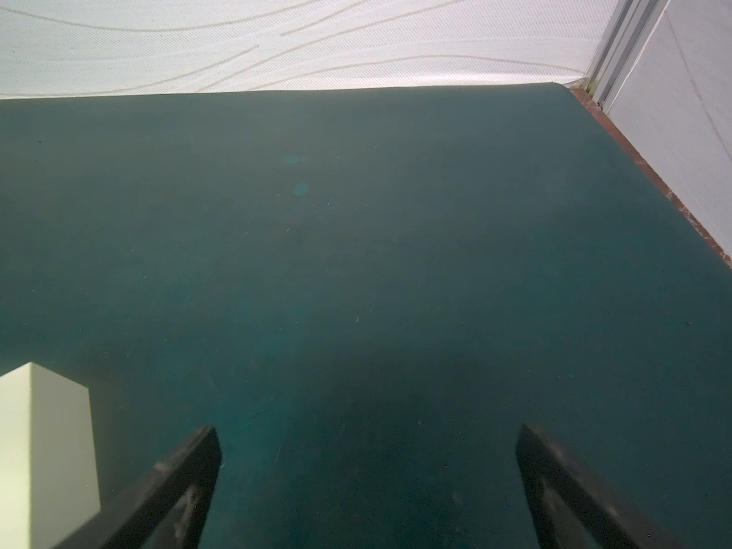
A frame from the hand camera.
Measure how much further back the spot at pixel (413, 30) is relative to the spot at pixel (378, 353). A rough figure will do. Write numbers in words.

Sixteen centimetres.

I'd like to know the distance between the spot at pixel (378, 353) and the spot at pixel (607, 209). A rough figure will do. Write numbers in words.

Twenty-three centimetres.

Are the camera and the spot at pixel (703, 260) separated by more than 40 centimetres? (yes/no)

No.

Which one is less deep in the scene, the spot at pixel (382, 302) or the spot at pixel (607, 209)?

The spot at pixel (382, 302).

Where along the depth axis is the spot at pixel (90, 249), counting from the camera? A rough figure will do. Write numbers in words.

Twenty-three centimetres.

